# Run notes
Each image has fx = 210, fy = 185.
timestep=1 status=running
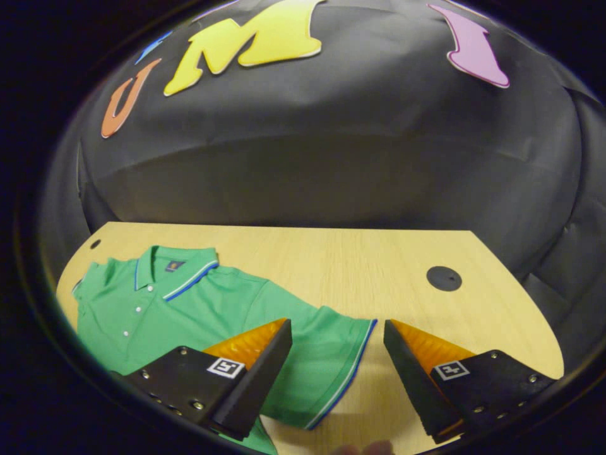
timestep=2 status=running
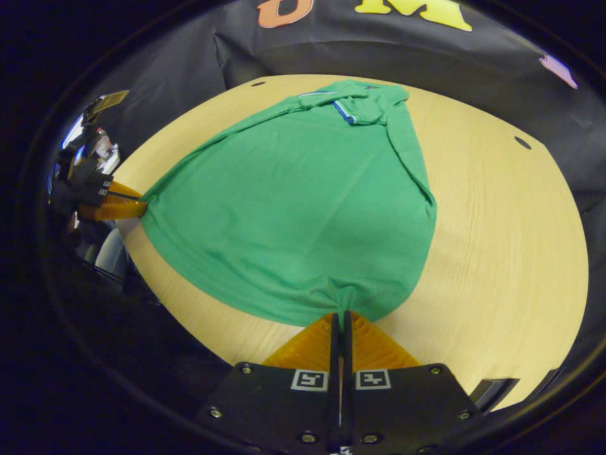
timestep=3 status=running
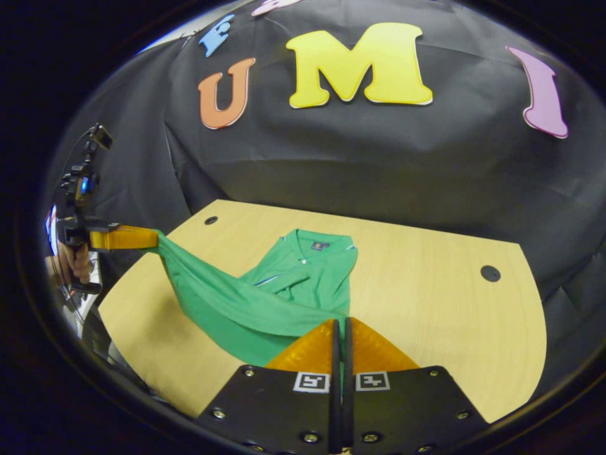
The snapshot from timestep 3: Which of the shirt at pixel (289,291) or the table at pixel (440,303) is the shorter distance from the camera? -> table
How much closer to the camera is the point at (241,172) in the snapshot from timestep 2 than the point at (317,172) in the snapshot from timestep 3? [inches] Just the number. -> 11.6
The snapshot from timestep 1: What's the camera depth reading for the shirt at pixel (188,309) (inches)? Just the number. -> 8.1
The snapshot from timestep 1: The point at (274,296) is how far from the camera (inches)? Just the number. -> 8.8
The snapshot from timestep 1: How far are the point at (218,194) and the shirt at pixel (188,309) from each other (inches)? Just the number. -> 9.8
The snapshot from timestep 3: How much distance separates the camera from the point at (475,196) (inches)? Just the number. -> 13.5
